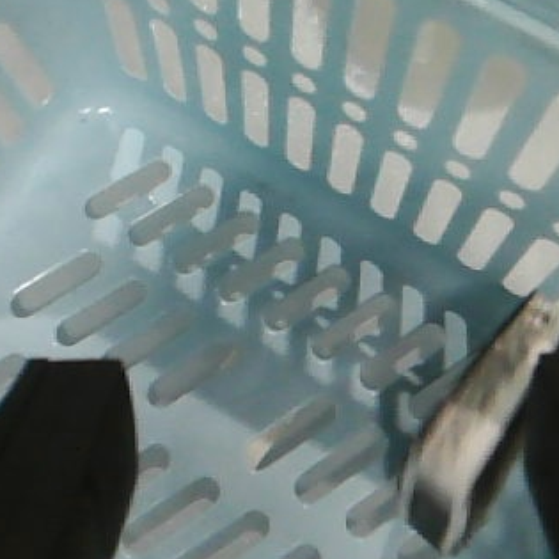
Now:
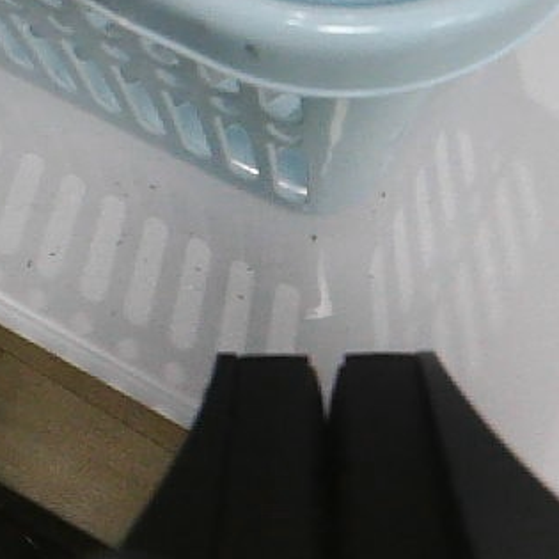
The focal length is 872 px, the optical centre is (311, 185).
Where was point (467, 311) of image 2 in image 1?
out of view
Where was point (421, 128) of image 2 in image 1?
out of view
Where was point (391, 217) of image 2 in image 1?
out of view
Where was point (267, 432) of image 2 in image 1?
on the gripper
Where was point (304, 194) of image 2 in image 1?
out of view
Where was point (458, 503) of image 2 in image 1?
on the gripper
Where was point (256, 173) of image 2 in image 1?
out of view
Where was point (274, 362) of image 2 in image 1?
on the gripper
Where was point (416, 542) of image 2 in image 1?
on the gripper
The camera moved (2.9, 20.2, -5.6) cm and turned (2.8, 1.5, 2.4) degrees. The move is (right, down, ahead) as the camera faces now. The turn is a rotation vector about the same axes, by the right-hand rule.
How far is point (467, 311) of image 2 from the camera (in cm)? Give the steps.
Match in image 1: out of view, so can't triangulate
Estimated depth ≈ 33.3 cm
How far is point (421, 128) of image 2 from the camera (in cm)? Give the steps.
Match in image 1: out of view, so can't triangulate
Estimated depth ≈ 36.2 cm
